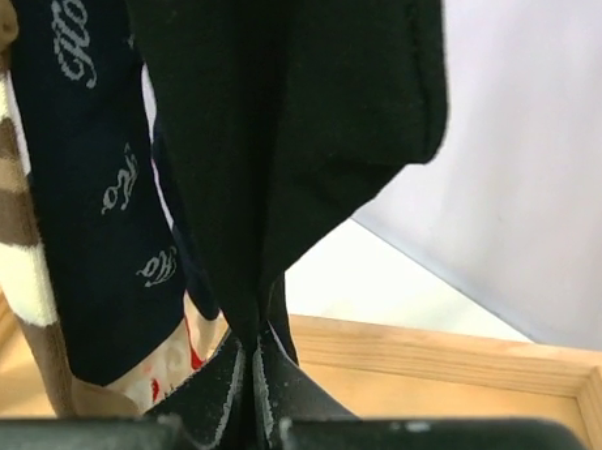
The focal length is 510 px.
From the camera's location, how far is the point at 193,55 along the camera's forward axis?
0.303 ft

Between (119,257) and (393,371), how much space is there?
35.5cm

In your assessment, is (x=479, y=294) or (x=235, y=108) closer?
(x=235, y=108)

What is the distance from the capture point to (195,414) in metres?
0.078

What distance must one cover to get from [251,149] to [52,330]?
0.264 feet

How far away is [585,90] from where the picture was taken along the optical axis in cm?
42.9

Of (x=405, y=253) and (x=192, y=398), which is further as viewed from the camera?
(x=405, y=253)

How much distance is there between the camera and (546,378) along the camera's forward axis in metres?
0.448

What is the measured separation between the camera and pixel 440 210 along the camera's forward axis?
577 millimetres

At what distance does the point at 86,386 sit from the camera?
16.2 centimetres

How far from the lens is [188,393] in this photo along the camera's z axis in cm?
8.8

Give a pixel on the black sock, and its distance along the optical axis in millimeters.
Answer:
(285,102), 104 millimeters

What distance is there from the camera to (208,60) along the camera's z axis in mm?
95

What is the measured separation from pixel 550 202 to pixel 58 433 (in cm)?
51.0

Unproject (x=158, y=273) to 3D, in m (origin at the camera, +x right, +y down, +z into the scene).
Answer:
(-0.052, 0.018, 0.183)

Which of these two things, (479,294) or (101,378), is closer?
(101,378)

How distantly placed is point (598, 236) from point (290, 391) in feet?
1.467

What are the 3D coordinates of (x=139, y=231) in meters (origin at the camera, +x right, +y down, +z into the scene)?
(-0.056, 0.002, 0.173)
